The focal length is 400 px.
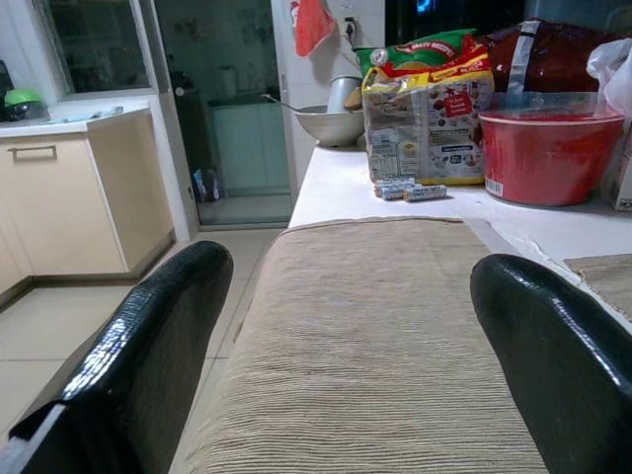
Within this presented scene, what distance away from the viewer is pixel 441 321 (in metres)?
0.224

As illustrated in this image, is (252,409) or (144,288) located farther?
(252,409)

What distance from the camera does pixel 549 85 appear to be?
17.17 inches

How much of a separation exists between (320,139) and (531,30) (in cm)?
36.2

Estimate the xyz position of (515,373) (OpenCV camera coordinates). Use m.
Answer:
(0.043, 0.030, 0.085)

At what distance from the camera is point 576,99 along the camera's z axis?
0.423 meters

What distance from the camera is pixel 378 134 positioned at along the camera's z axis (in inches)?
18.40

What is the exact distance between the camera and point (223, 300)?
10.3 cm

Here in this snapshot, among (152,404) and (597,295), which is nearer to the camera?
(152,404)

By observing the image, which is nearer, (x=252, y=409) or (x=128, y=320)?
(x=128, y=320)

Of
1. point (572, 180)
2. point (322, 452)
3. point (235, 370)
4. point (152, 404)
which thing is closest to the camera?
point (152, 404)

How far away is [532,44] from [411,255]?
0.314m

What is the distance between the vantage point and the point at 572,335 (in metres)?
0.067

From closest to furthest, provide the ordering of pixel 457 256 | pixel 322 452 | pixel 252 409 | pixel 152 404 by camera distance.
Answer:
1. pixel 152 404
2. pixel 322 452
3. pixel 252 409
4. pixel 457 256

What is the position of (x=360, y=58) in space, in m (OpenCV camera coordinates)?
(0.057, -0.243, 0.542)

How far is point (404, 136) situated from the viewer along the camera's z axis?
18.01 inches

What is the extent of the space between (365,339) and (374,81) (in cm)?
34.4

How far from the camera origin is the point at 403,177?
47.8 centimetres

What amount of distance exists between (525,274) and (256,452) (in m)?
0.124

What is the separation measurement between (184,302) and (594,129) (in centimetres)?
39.0

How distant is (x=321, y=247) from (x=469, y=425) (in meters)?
0.192

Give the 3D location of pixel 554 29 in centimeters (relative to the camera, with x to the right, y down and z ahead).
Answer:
(26.1, -22.9, 43.5)

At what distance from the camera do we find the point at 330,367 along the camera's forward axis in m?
0.195
